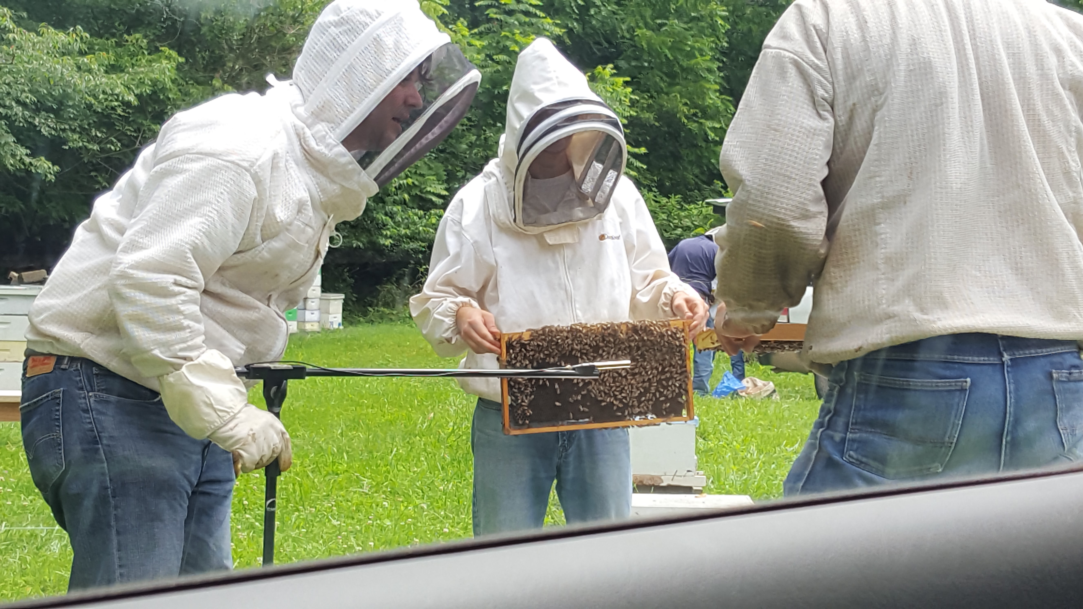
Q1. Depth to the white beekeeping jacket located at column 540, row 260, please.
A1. ~352 centimetres

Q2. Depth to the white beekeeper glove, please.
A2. ~283 centimetres

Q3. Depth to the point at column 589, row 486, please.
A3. ~350 centimetres

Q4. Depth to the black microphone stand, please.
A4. ~279 centimetres

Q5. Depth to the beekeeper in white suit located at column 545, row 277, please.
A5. ~352 centimetres

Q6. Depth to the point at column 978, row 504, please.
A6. ~261 centimetres

